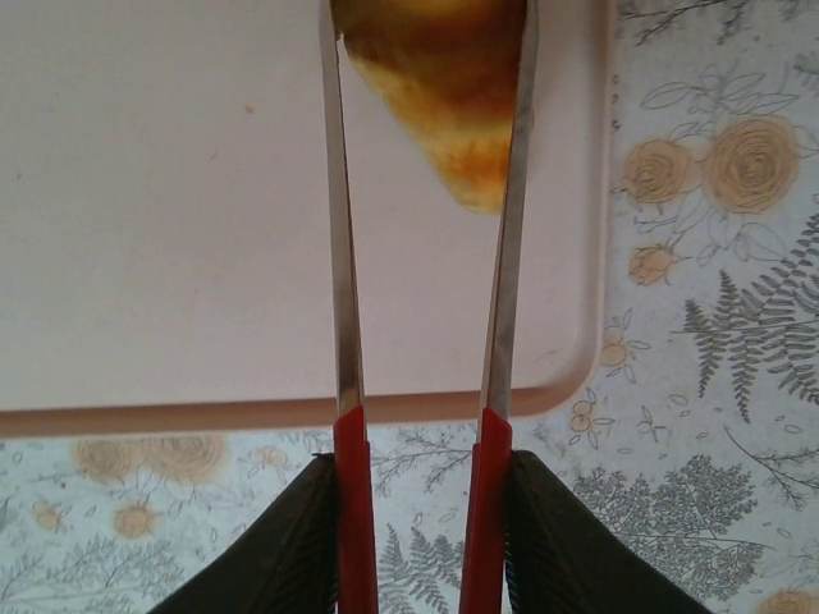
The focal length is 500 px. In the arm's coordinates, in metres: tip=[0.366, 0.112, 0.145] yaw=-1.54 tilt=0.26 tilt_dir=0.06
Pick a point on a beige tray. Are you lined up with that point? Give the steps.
Beige tray: pixel (165, 192)
Where the gripper would land: (420, 322)
Offset right in the image ~ -0.108 m
Offset up in the image ~ 0.059 m
Image right, in the arm's axes = (cos(yaw), sin(yaw)) = (cos(-1.54), sin(-1.54)) = (0.031, -1.000)
Image up, in the arm's axes = (-sin(yaw), cos(yaw)) = (1.000, 0.031)
Move = offset right * image right + offset up * image up = -0.108 * (0.031, -1.000) + 0.059 * (1.000, 0.031) = (0.056, 0.110) m
New position = tip + move = (0.366, 0.112) + (0.056, 0.110) = (0.422, 0.222) m
Length of the move = sqrt(0.056**2 + 0.110**2) = 0.123 m
Lined up (within 0.02 m)? 0.123 >= 0.02, so no
